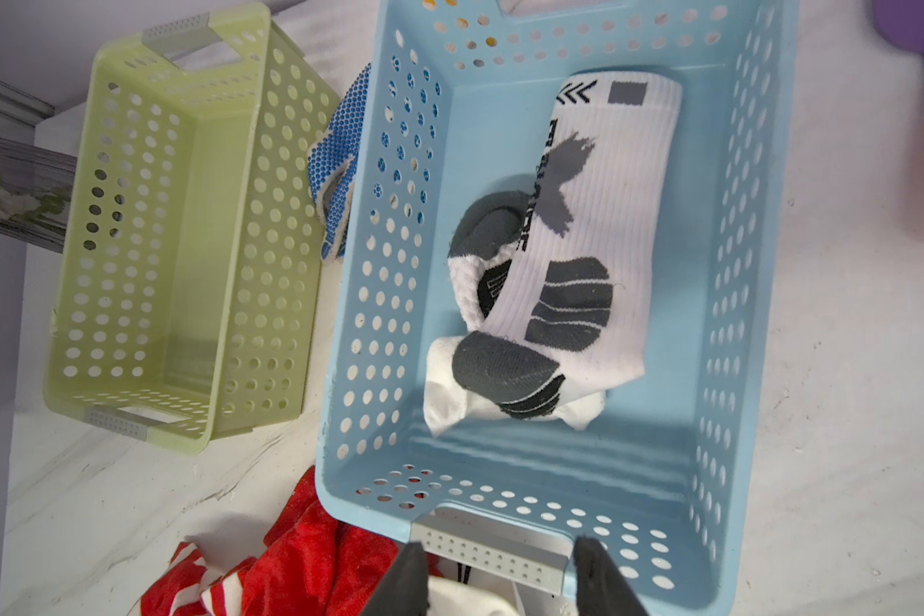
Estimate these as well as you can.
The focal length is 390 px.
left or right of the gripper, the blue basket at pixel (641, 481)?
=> Right, I think.
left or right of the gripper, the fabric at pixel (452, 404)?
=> Left, I think.
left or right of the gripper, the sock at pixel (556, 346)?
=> Right, I think.
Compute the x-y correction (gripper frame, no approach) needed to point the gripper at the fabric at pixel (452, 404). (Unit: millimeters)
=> The in-plane displacement from the gripper axis to the fabric at pixel (452, 404) amounts to 31 millimetres to the left and 62 millimetres down.
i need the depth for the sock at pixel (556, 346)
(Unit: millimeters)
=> Roughly 197 millimetres from the viewpoint.
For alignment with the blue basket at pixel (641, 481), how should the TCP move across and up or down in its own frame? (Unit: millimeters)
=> Move the gripper 88 millimetres to the right and 94 millimetres down.
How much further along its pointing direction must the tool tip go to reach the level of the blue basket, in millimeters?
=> I'd say 118 millimetres.
